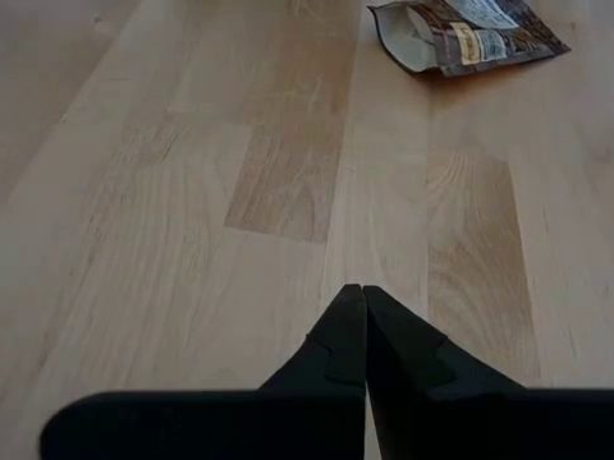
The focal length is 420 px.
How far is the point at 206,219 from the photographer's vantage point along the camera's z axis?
0.568 ft

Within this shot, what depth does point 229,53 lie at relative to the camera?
231mm

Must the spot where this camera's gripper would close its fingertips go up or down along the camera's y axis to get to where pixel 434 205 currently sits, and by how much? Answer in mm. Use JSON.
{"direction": "up", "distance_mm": 32}

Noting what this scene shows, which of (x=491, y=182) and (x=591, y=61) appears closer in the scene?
(x=491, y=182)

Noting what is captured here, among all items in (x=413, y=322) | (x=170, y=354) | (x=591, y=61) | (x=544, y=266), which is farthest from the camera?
(x=591, y=61)

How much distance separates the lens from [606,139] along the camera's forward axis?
0.732 ft

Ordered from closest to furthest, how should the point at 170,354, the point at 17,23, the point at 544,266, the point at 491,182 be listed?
the point at 170,354 → the point at 544,266 → the point at 491,182 → the point at 17,23

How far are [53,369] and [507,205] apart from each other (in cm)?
19.4

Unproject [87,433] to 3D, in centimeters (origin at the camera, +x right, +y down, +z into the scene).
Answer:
(-1.9, 1.8, 3.7)

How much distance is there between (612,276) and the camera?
0.175 meters

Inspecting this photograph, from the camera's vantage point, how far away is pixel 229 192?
18.1 centimetres

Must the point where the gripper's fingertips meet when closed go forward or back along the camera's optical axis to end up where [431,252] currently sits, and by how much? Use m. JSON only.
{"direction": "forward", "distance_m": 0.065}

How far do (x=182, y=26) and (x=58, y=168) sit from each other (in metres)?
0.114

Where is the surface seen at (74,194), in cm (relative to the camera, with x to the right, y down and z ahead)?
(-9.5, -1.4, 17.4)

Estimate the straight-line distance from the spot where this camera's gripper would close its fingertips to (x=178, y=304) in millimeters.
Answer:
77

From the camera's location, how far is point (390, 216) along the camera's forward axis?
0.182m

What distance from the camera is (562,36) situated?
0.902 feet

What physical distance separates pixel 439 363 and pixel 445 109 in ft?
0.623

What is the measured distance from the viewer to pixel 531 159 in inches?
8.22

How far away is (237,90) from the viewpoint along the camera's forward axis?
0.216 meters

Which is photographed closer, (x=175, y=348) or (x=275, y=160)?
(x=175, y=348)

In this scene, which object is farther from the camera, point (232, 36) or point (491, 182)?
point (232, 36)

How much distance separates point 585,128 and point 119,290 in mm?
251

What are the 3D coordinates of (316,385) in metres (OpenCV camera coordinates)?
(0.001, 0.022, 0.059)

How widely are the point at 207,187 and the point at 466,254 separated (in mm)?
115

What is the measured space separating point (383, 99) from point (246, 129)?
77mm

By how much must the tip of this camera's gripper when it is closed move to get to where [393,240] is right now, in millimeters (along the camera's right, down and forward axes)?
(21, -16, 66)
